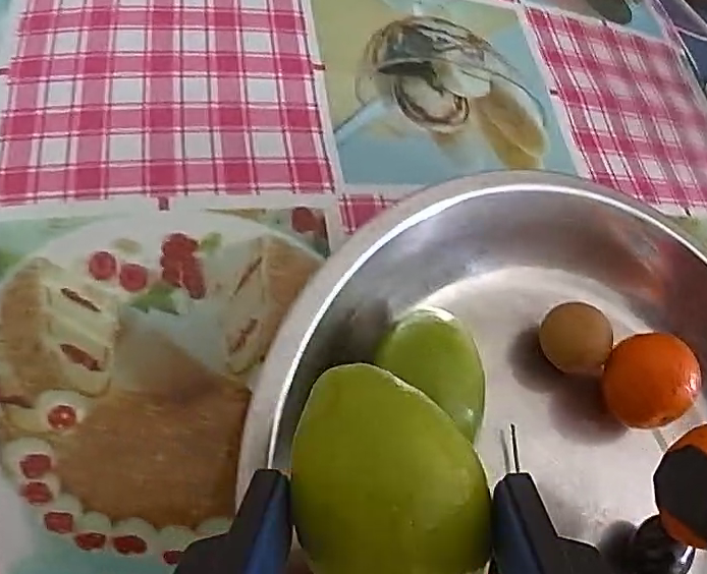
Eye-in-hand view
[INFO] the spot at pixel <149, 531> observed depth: 16.0 cm
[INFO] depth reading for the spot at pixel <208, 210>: 20.5 cm
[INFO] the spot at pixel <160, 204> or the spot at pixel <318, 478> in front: The spot at pixel <318, 478>
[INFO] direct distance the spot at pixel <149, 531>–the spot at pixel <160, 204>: 10.5 cm
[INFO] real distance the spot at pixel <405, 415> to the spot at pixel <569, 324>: 11.6 cm
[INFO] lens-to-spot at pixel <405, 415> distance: 11.4 cm
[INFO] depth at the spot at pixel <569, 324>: 20.8 cm
